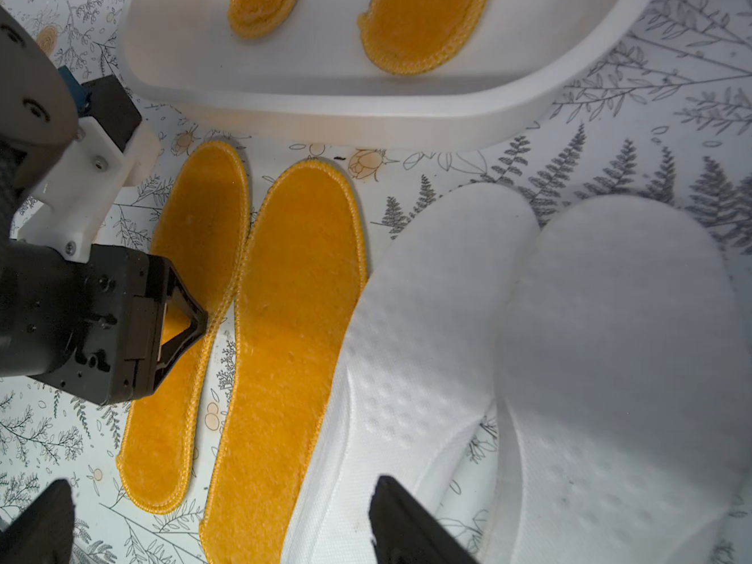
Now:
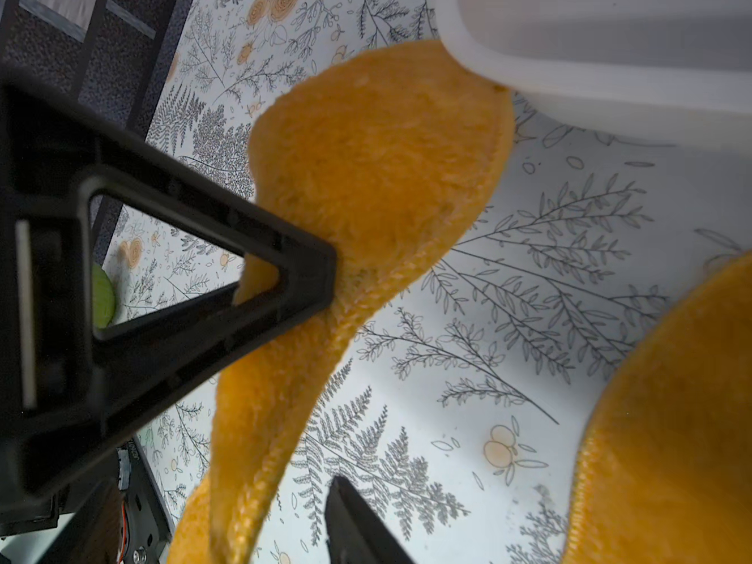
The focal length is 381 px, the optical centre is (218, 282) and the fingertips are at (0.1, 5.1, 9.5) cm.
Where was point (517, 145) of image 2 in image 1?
[190, 142]
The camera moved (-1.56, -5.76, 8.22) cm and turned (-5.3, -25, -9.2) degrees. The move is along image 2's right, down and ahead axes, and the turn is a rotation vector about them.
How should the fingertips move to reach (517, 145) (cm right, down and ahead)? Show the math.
In image 1: (190, 142)
Lens distortion: small
Without the rotation = (190, 142) rotated by (5.3, 25, 9.2) degrees = (395, 98)
Parallax in x = 395 - 517 = -122 px
Pixels from centre = 395 - 218 = 177 px
Depth = (focal length * move right - pixels from centre * move ahead) / parallax = (381 * (-1.56) - 177 * 8.22) / (-122) = (-594.36 - 1454.94) / (-122) = -2049.3 / (-122) = 16.8 cm
Right of the camera: about 13.2 cm
Down from the camera: about -5.6 cm
From the fingertips = (right, down, depth) - fingertips = (13.2, -5.6, 16.8) - (0.1, 5.1, 9.5) = (13.1, -10.7, 7.3) cm
Would the fingertips close on that exact spot? no
